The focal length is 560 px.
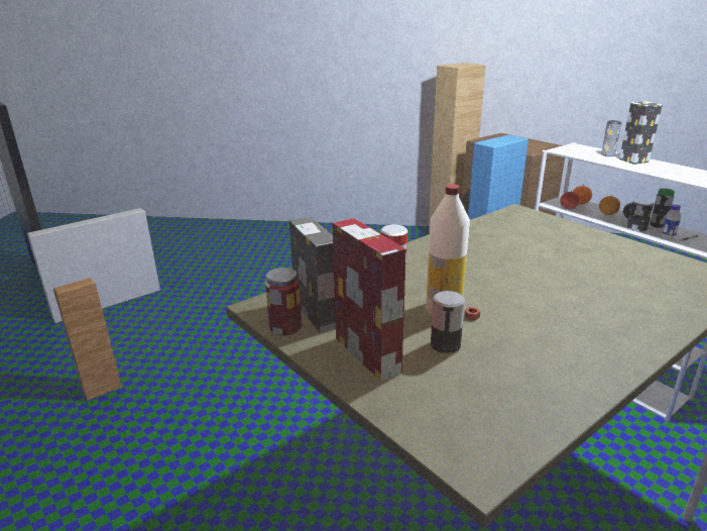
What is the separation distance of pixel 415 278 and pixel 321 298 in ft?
1.212

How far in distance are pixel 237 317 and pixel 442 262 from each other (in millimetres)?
505

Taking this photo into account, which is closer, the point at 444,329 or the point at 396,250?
the point at 396,250

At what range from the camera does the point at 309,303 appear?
1.291 m

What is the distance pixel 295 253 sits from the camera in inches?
51.74

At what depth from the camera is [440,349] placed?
3.863ft

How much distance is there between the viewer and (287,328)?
4.079ft

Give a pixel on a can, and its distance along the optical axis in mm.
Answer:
(447, 322), 1144 mm

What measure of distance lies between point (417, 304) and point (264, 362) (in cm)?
136.0

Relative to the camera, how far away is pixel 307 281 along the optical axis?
4.170 feet

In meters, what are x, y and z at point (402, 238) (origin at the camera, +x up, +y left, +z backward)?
(0.072, -0.135, -1.514)

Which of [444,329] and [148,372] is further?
[148,372]

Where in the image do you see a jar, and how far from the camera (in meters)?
[283, 301], 1.212 meters

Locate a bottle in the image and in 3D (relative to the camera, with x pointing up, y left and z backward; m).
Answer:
[447,246], at (0.041, -0.210, -1.236)

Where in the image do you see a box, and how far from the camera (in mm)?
(369,296), 1056 mm

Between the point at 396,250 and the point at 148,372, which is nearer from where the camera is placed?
the point at 396,250

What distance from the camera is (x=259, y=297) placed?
1421 mm

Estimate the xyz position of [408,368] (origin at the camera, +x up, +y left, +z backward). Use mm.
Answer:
(-213, -114, -1136)

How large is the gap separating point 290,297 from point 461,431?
1.529ft

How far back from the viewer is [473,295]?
1415mm

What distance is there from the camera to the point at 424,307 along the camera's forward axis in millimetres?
1363
